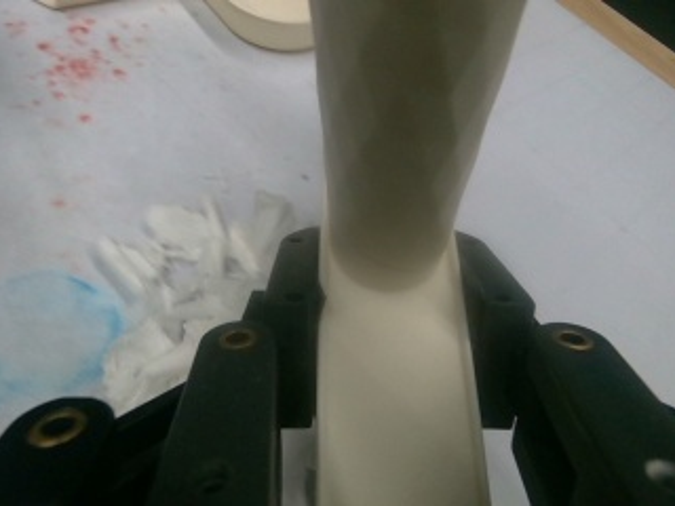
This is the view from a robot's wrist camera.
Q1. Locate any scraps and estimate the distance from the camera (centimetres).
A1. (180, 275), 17 cm

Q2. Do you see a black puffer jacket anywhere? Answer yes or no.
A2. No.

